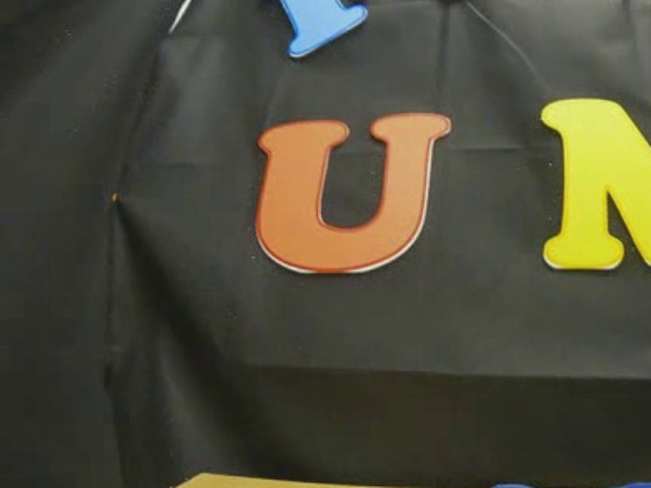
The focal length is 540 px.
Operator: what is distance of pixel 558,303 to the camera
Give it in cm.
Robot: 64.5
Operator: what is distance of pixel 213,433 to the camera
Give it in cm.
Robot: 77.9
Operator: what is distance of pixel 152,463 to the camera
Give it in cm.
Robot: 79.7
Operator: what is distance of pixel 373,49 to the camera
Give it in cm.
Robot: 91.8
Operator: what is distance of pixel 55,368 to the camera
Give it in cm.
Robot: 75.5
